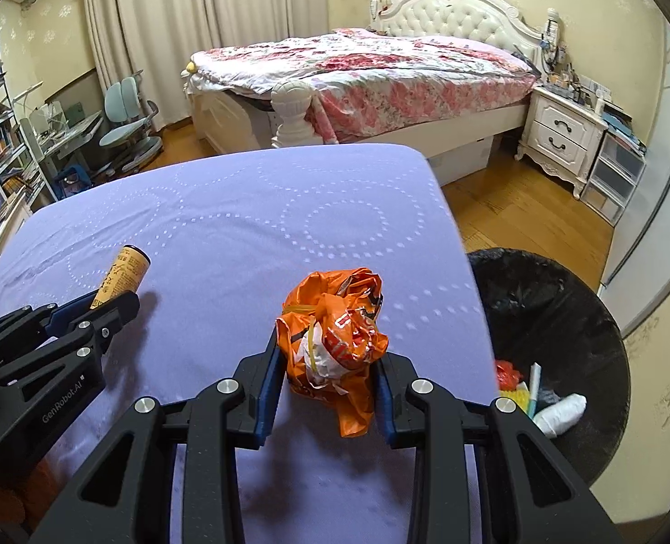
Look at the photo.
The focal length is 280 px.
Would you say the spot at pixel x=422, y=223 sits under 37 cm away from the camera? (yes/no) Yes
Compare the spot at pixel x=276, y=164 with the spot at pixel x=460, y=159: which one is closer to the camera? From the camera's viewpoint, the closer of the spot at pixel x=276, y=164 and the spot at pixel x=460, y=159 is the spot at pixel x=276, y=164.
The spot at pixel x=370, y=51 or the spot at pixel x=491, y=292, farther from camera? Between the spot at pixel x=370, y=51 and the spot at pixel x=491, y=292, the more distant from the lens is the spot at pixel x=370, y=51.
If you stretched a string from the spot at pixel x=400, y=66 straight to the spot at pixel x=370, y=51, how long would it be? Use centimetres. Round it. The distance from the spot at pixel x=400, y=66 to the spot at pixel x=370, y=51 is 28 cm.
Is the camera closer to the spot at pixel x=116, y=194 than to the spot at pixel x=400, y=66? (yes/no) Yes
